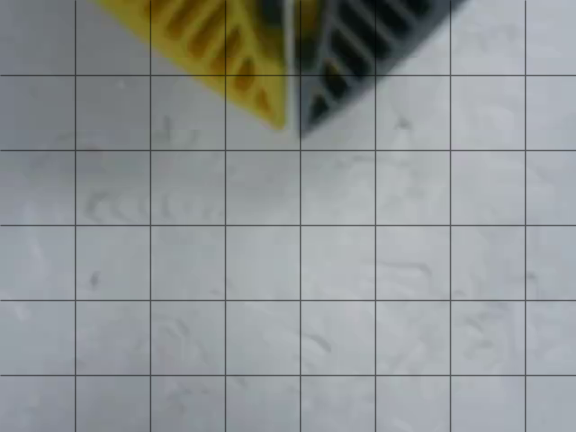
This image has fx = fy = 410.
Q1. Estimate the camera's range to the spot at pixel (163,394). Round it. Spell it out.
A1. Fifteen centimetres

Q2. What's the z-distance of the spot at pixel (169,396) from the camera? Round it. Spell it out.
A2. Fifteen centimetres

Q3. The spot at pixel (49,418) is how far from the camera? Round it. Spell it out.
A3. Fourteen centimetres

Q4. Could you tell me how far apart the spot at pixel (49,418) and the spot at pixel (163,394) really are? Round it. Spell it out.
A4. Four centimetres

